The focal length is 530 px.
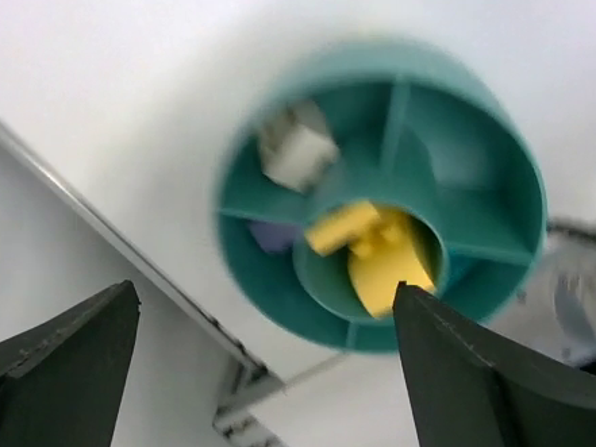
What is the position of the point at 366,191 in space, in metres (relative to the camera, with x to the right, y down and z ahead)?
(0.027, -0.013, 0.212)

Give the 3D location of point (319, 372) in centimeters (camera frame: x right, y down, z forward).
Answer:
(1.7, 11.6, 41.2)

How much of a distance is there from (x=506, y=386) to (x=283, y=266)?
22.6 centimetres

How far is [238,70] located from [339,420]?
289 mm

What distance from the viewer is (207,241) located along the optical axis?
1.210ft

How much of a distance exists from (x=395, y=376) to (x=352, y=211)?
23.0cm

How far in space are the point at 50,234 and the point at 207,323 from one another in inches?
5.79

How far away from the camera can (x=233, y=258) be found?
268 mm

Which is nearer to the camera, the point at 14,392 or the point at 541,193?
the point at 14,392

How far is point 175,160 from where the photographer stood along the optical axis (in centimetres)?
34.1

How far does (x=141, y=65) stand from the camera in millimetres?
312

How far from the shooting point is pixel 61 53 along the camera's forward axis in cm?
31.4

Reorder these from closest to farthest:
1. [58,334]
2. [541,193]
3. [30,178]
[58,334], [541,193], [30,178]

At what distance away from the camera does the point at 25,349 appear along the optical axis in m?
0.095

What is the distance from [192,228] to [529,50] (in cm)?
23.3

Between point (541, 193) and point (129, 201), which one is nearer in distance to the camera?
point (541, 193)

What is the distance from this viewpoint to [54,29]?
0.308 meters

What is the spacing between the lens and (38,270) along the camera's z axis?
0.405 metres

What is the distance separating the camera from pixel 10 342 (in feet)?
0.328

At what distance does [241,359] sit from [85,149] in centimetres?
23.4

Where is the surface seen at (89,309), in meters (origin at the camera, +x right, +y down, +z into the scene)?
(-0.048, 0.020, 0.120)

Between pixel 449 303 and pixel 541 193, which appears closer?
pixel 541 193

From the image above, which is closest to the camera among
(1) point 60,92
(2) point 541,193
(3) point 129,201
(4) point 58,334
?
(4) point 58,334
